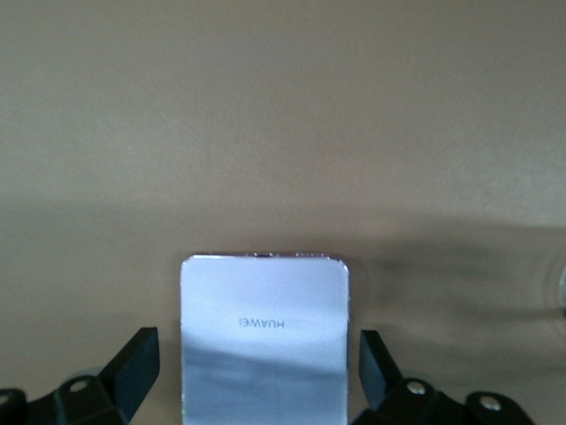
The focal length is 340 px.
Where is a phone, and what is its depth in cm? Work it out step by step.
Position in the image: (263, 316)
Edges: (181, 339), (347, 339)
Apparent size = 347 - 181 = 166 px
Actual size ≈ 7.2 cm
Depth = focal length * actual size / apparent size = 340 * 7.2 / 166 = 14.7 cm
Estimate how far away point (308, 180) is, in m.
0.161
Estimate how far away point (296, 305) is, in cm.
14.5
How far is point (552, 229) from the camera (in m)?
0.157
